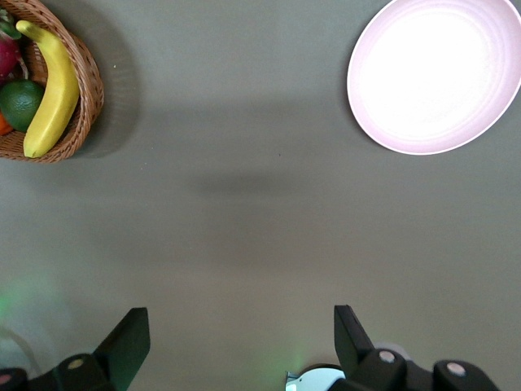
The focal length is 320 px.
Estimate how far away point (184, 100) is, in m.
0.48
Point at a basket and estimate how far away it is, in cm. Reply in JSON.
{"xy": [84, 122], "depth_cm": 45.3}
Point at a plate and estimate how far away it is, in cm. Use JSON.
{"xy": [435, 69], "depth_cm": 38.8}
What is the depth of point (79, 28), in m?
0.47
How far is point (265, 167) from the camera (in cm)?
49.2
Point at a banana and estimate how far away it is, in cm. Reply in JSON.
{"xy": [60, 98], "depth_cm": 45.8}
